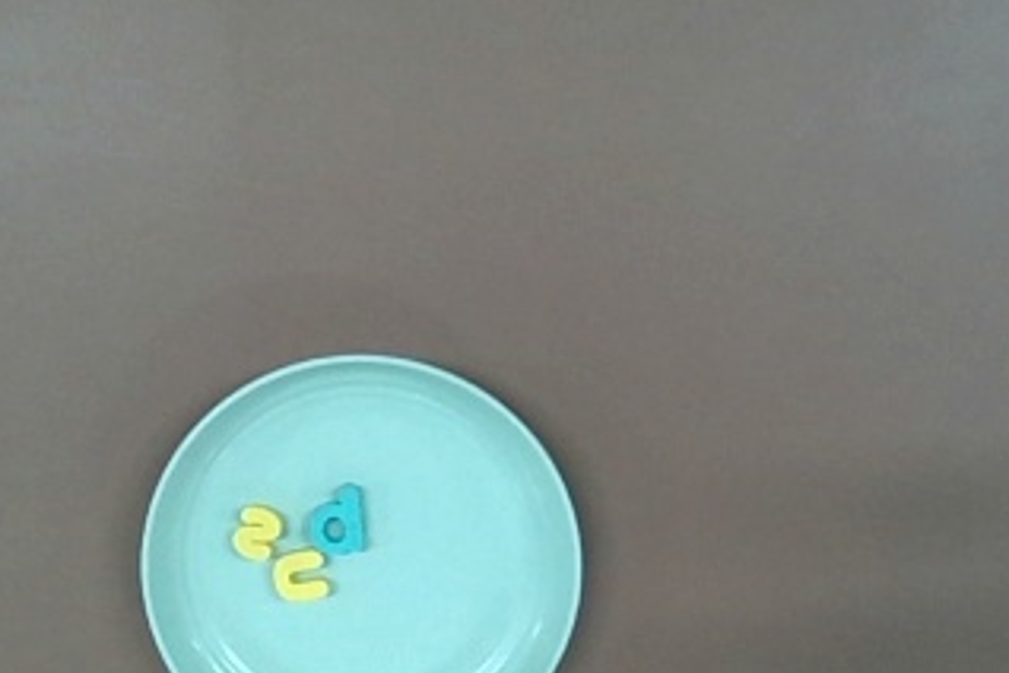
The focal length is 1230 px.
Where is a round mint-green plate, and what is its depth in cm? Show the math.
Position in the image: (436, 633)
Edges: (144, 566), (579, 566)
Apparent span = 579 - 144 = 435 px
Real span ~ 19.8 cm
Depth = focal length * real span / apparent span = 1230 * 19.8 / 435 = 56.0 cm
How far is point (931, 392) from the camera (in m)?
0.57
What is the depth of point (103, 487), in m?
0.57
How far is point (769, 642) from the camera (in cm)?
59.0
